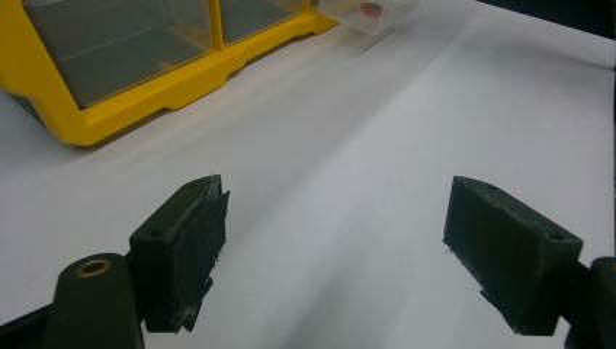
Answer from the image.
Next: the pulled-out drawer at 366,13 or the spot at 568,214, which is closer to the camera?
spot at 568,214
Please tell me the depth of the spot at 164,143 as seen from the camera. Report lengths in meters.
0.226
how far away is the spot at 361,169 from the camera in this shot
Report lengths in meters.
0.226
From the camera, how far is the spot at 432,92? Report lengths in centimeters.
30.1
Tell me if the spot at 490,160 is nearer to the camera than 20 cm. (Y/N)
N
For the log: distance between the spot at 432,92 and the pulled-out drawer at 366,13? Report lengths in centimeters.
10.2
